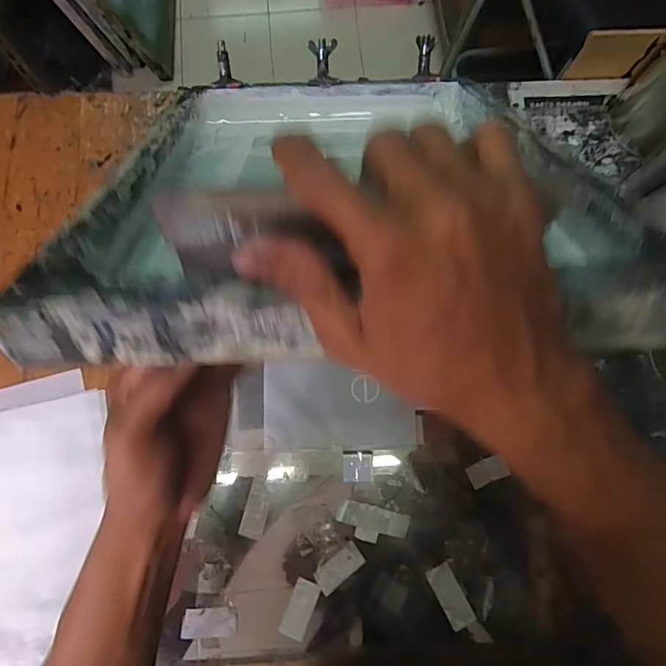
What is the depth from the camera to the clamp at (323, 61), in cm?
56.5
